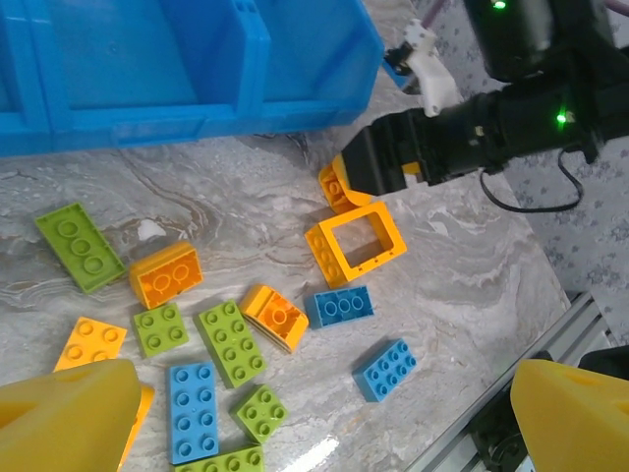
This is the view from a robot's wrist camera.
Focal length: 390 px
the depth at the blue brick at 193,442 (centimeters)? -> 27 cm.
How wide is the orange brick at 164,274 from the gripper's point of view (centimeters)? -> 4 cm.
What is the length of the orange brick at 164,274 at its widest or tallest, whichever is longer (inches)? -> 2 in.
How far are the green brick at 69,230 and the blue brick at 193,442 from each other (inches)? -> 7 in.
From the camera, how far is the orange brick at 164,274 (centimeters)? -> 29 cm.
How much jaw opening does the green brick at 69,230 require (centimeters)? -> 3 cm.
